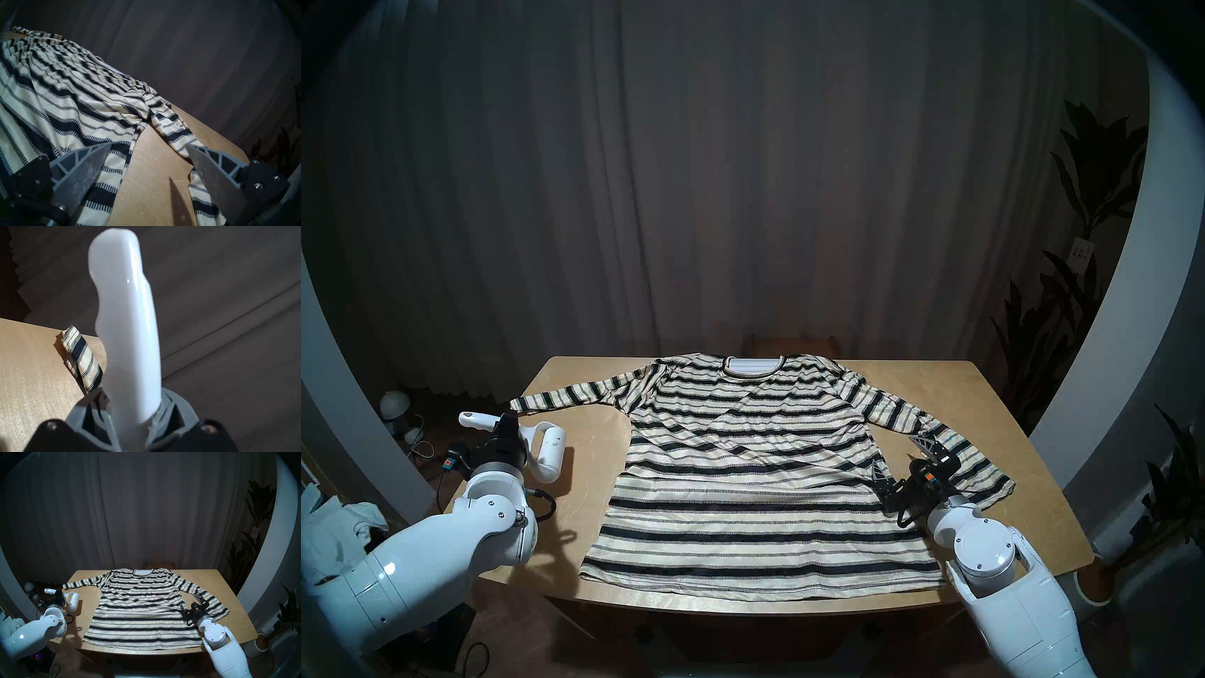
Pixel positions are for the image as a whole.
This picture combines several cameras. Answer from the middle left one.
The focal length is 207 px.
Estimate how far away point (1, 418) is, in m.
0.164
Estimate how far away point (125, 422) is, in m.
0.092
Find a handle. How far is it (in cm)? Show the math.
Position in the image: (129, 328)
Opposite edges: (111, 228), (140, 424)
Apparent size = √((140 − 111)² + (424 − 228)²) = 198 px
Actual size ≈ 8.7 cm
Distance = focal length × actual size / apparent size = 207 × 8.7 / 198 = 9.1 cm
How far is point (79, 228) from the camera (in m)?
1.344
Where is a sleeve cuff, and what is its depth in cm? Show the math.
Position in the image: (81, 358)
Opposite edges: (67, 367), (92, 352)
Apparent size = √((92 − 67)² + (367 − 352)²) = 29 px
Actual size ≈ 4.2 cm
Distance = focal length × actual size / apparent size = 207 × 4.2 / 29 = 30.0 cm
